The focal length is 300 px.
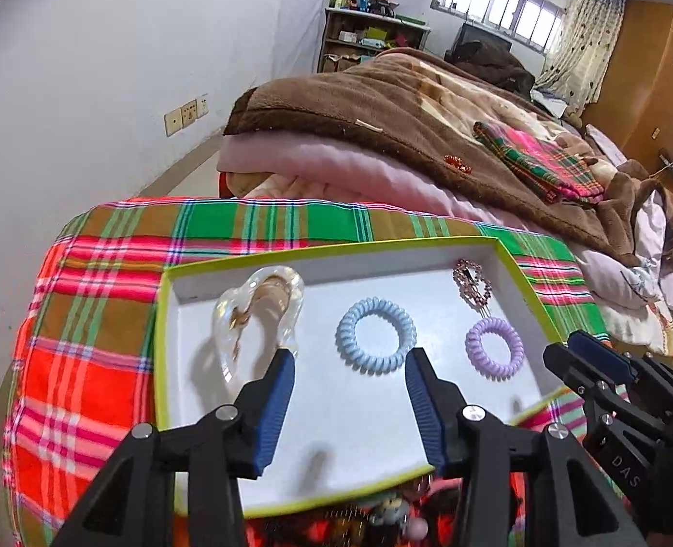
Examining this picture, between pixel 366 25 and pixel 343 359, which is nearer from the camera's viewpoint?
pixel 343 359

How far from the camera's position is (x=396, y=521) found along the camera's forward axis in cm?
11.7

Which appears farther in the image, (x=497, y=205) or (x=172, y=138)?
(x=172, y=138)

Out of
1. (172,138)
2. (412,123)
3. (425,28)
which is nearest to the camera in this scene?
(412,123)

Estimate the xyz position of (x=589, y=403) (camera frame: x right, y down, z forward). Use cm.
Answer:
(13.3, 6.9, 10.3)

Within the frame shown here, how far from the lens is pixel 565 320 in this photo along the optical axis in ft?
0.792

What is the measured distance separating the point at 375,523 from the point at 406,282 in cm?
17.9

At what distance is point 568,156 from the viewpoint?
661 mm

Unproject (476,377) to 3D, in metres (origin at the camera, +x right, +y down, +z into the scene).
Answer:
(0.102, 0.076, 0.191)

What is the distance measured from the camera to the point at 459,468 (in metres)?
0.059

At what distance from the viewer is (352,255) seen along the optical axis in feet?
0.714

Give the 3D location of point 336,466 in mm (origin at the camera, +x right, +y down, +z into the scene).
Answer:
(-1, 110, 145)

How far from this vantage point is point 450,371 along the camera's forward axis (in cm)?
19.2

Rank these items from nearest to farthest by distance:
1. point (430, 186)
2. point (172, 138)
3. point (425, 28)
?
point (430, 186) < point (172, 138) < point (425, 28)

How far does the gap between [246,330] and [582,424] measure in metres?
0.294

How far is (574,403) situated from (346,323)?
0.220 metres

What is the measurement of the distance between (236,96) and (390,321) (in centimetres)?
139.3

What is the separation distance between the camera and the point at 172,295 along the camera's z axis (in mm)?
182

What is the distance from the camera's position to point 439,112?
0.582 metres

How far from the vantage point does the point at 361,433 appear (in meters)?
0.159

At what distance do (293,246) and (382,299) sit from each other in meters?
0.086

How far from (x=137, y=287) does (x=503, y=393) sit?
292 mm
